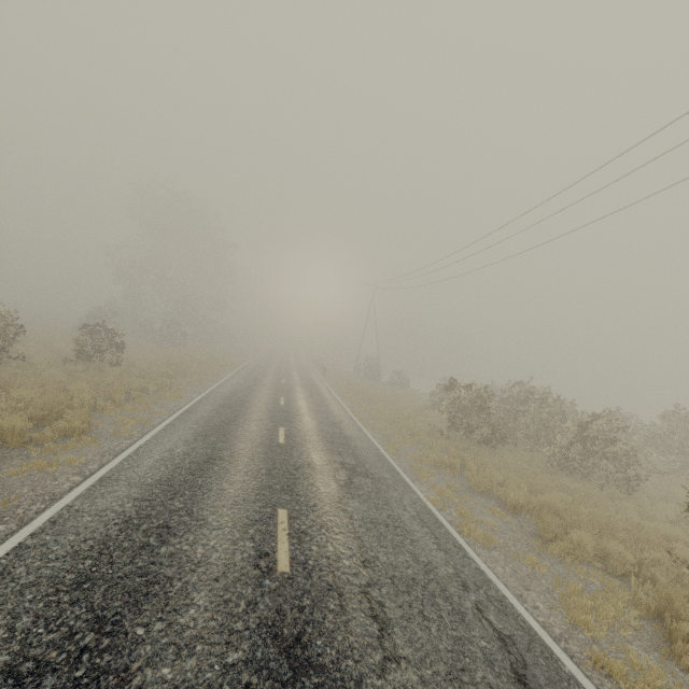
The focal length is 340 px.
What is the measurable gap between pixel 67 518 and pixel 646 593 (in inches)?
411

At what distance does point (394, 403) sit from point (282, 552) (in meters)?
19.9

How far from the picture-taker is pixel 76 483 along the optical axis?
6.57 meters

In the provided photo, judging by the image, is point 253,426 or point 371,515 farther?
point 253,426

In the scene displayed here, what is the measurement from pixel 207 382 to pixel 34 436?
1202 cm

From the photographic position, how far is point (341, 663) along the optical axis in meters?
3.64

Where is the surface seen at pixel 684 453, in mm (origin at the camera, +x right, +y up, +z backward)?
(16622, -5348, -16859)

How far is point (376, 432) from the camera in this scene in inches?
614

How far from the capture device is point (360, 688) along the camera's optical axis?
341cm

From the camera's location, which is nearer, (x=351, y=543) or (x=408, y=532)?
(x=351, y=543)

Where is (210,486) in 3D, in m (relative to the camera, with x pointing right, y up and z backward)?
(-2.73, -2.89, -7.03)

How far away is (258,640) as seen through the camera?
3.73 meters

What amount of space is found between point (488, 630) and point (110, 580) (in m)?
4.88

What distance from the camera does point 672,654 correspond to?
509cm

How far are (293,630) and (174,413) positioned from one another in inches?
384

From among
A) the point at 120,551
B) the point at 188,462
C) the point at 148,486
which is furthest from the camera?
the point at 188,462

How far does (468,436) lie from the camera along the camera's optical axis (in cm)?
1662

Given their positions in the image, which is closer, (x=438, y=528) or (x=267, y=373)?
(x=438, y=528)

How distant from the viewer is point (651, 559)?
7.77 m

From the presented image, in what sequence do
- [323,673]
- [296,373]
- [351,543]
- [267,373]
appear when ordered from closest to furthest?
[323,673] < [351,543] < [267,373] < [296,373]

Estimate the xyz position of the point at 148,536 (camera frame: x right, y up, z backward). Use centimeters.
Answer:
(-293, -287, -514)
